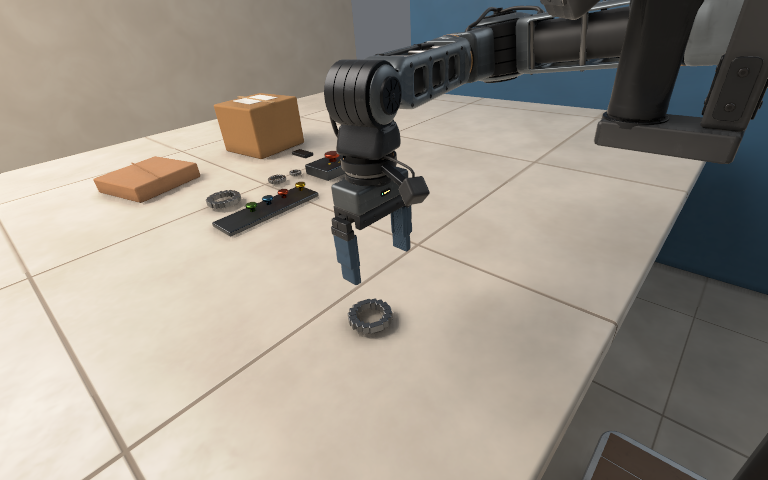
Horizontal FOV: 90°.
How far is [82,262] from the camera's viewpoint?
34.78 inches

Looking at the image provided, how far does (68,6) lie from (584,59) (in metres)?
3.924

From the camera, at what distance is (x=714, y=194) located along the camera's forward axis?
5.653 feet

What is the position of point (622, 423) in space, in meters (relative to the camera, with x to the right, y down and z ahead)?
(0.791, 0.608, 1.286)

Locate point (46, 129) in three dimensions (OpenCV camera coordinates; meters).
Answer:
(-2.684, -0.879, 3.085)

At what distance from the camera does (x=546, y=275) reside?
734 mm

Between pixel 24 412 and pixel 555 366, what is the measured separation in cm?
75.5

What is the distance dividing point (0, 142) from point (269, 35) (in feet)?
8.391

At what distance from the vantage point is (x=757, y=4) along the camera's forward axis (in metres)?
0.258

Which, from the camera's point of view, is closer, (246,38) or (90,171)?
(90,171)

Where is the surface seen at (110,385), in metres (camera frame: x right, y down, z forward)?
(-0.407, 0.217, 0.578)

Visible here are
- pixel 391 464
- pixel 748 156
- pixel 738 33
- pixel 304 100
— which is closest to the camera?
pixel 738 33

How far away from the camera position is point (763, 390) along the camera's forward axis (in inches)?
53.35

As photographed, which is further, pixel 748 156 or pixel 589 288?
pixel 748 156

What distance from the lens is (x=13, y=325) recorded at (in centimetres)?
71.0

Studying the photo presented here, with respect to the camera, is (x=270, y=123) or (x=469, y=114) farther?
(x=469, y=114)

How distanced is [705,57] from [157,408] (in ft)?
2.673

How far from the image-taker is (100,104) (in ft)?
10.803

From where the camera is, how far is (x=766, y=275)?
67.80 inches

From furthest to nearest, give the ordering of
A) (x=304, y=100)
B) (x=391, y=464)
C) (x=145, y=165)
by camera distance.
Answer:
(x=304, y=100) → (x=145, y=165) → (x=391, y=464)

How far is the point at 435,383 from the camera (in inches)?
21.41

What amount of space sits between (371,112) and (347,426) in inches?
15.18

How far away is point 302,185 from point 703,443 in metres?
1.468
